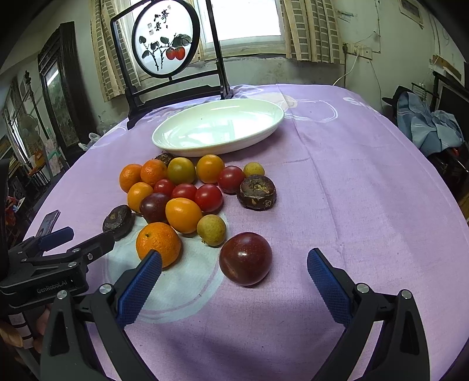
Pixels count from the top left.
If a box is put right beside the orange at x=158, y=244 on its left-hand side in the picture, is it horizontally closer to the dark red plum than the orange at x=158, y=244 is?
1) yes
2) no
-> 2)
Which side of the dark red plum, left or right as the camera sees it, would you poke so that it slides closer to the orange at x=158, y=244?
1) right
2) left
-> 1)
